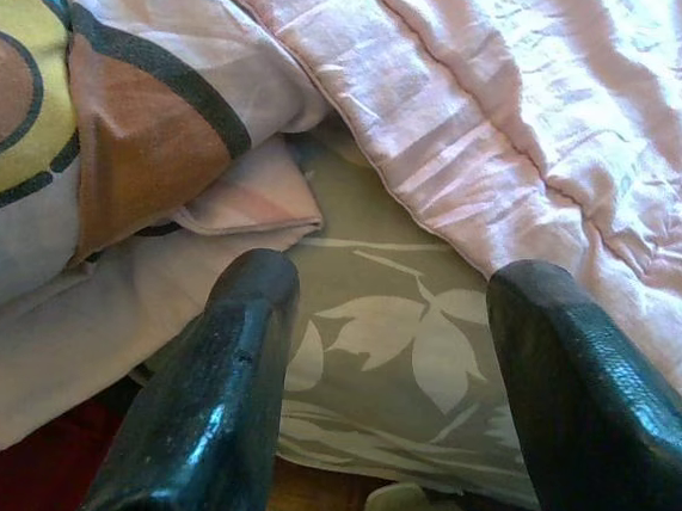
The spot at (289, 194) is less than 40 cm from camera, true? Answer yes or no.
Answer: Yes.
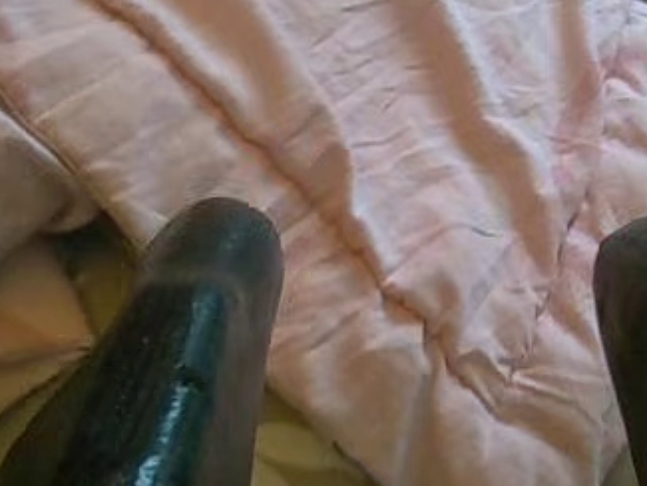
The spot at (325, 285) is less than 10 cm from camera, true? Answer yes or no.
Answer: No.
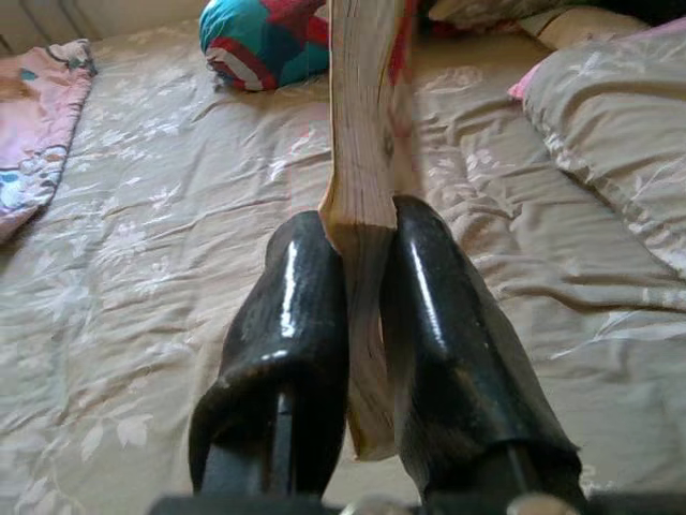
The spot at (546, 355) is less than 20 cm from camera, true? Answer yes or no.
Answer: No.
